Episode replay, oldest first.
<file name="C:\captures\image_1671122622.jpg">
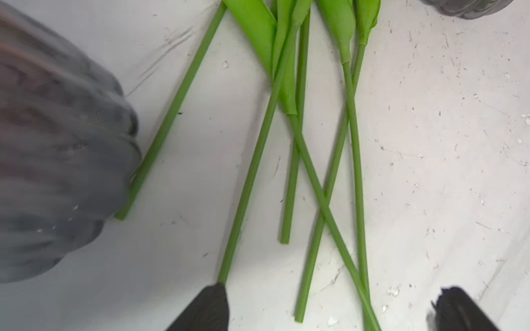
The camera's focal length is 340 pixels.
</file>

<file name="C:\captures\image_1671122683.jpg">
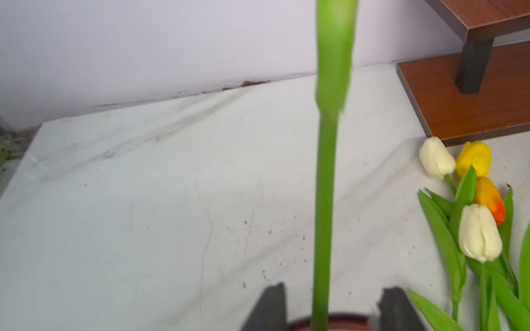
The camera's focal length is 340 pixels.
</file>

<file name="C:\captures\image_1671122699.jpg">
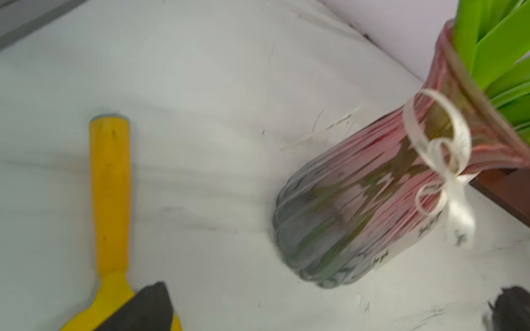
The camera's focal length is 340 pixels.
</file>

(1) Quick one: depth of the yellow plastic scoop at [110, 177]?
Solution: 10.2 inches
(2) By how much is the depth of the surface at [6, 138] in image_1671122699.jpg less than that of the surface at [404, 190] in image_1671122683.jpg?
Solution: 3.7 inches
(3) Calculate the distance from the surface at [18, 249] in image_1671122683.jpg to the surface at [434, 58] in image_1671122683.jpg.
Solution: 21.9 inches
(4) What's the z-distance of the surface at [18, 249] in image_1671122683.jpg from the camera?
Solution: 17.5 inches
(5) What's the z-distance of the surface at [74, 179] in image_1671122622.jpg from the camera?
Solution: 6.0 inches
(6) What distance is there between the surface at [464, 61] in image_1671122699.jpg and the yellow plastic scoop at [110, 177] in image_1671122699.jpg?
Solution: 9.3 inches
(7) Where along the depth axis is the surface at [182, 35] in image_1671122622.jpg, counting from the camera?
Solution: 8.4 inches
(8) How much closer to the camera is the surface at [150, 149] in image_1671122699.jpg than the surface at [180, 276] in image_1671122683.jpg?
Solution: 2.6 inches
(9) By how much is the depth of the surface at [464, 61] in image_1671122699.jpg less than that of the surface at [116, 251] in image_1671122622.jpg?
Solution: 1.7 inches
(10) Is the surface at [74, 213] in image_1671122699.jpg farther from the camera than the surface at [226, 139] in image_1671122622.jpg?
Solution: yes
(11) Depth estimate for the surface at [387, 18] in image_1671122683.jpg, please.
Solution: 17.1 inches
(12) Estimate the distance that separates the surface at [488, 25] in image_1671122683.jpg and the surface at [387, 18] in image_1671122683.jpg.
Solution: 7.8 inches
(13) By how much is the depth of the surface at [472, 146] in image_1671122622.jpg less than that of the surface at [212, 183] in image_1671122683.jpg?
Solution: 8.6 inches
